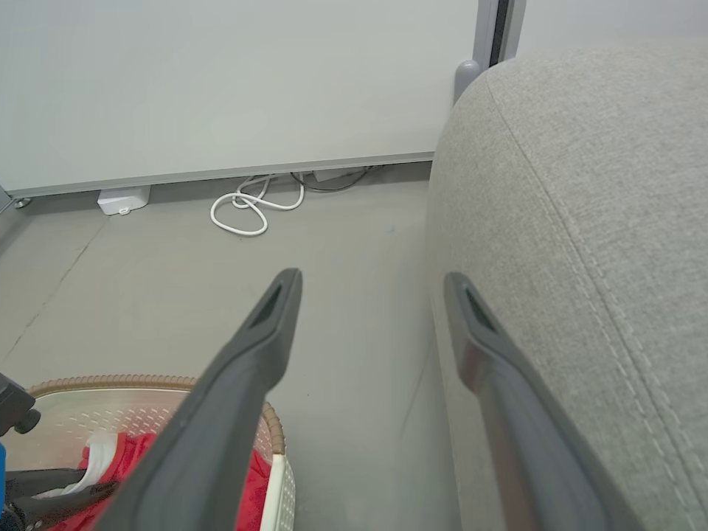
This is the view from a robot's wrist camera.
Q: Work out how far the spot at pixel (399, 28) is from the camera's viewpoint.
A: Approx. 20.9 in
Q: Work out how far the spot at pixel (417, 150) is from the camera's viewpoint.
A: Approx. 27.1 in
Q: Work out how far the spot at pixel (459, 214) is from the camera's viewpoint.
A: Approx. 10.4 in
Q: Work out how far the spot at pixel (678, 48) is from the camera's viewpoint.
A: Approx. 9.5 in
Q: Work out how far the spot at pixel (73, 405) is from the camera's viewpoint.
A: Approx. 14.0 in
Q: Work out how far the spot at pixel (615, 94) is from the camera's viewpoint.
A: Approx. 8.2 in
